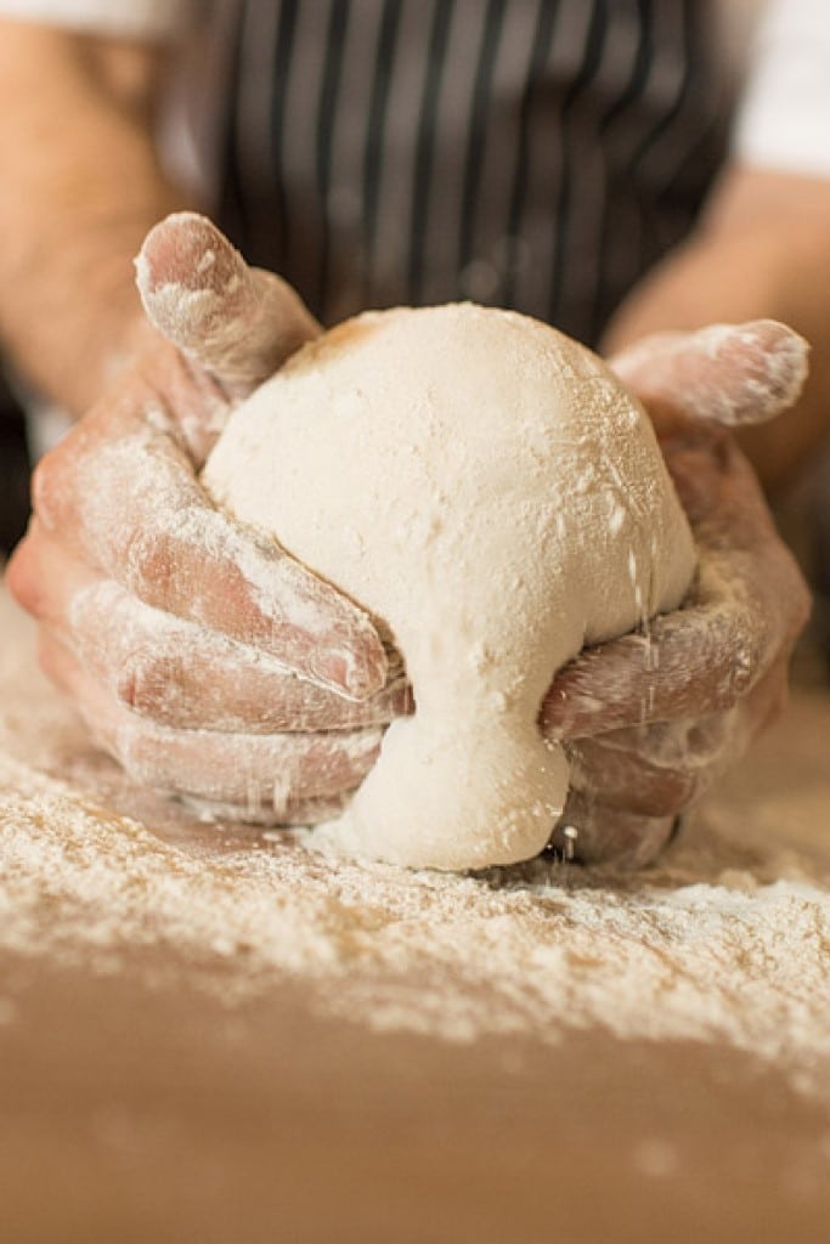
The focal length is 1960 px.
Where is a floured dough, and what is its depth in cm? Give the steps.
Location: (463, 548)
Opposite edges: (428, 309), (508, 861)
Apparent size = √((508 − 428)² + (861 − 309)²) = 558 px
Actual size ≈ 15.5 cm
Depth = focal length × actual size / apparent size = 1960 × 15.5 / 558 = 54.4 cm
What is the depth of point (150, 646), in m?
0.556
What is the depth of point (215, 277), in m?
0.542
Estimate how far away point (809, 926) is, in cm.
53.8
